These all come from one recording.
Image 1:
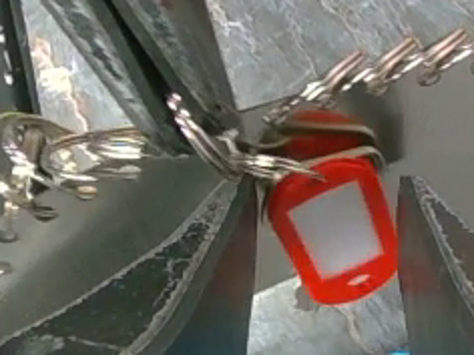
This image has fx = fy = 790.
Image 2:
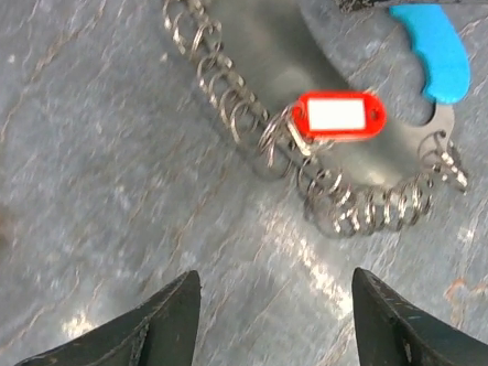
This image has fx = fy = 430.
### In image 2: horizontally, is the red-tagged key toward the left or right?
Right.

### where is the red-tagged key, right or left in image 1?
Right.

